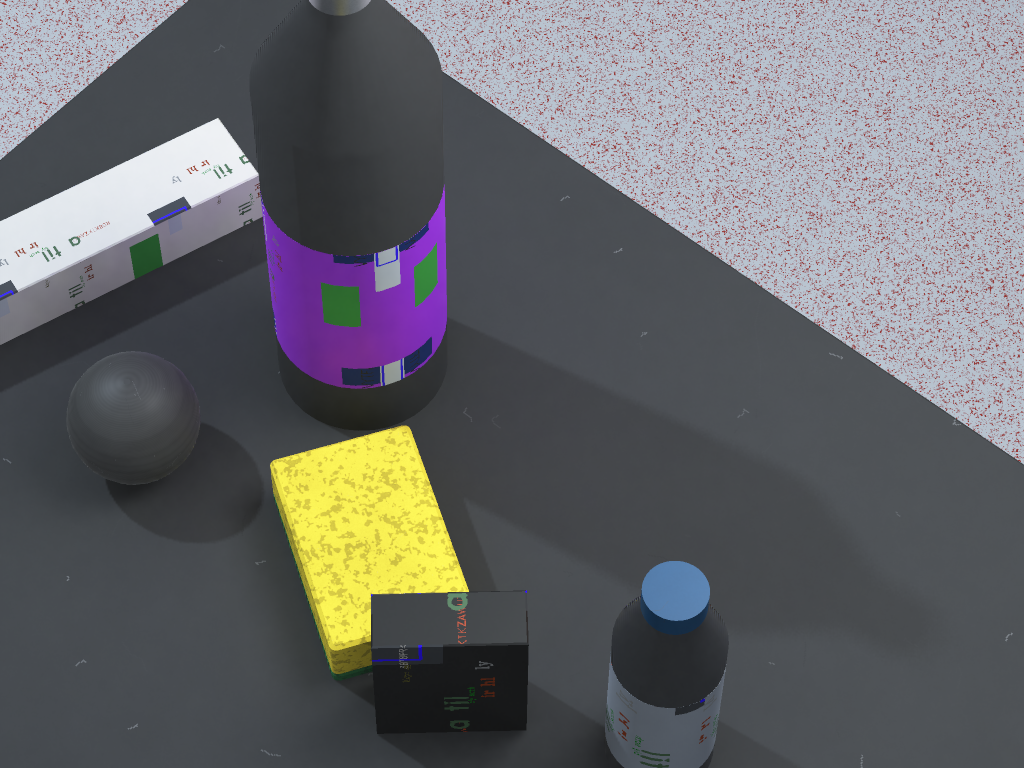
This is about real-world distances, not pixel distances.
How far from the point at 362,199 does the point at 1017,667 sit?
0.40 m

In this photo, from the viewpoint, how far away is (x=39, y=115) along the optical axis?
104.29 inches

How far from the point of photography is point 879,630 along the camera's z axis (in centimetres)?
147.5

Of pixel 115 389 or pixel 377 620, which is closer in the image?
pixel 377 620

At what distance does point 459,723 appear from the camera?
1435 mm

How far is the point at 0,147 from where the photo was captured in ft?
8.63

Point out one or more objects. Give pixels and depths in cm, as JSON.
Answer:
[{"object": "sponge", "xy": [362, 536], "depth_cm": 146.2}, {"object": "box", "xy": [450, 661], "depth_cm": 138.1}]

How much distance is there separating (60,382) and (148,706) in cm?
19.5

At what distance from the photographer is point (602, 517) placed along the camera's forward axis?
150.9 cm

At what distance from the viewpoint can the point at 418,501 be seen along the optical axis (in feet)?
4.83

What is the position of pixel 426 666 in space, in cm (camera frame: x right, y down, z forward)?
(-4.0, 13.1, 138.4)

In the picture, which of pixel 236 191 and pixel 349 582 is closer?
pixel 349 582

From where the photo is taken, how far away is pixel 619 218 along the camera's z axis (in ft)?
5.28

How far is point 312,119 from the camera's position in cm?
133.4

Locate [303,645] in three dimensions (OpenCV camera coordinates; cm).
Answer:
(-10.2, 12.8, 146.8)

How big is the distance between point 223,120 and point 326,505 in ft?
0.90

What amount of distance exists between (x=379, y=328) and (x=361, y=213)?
3.81 inches

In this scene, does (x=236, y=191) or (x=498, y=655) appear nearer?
(x=498, y=655)
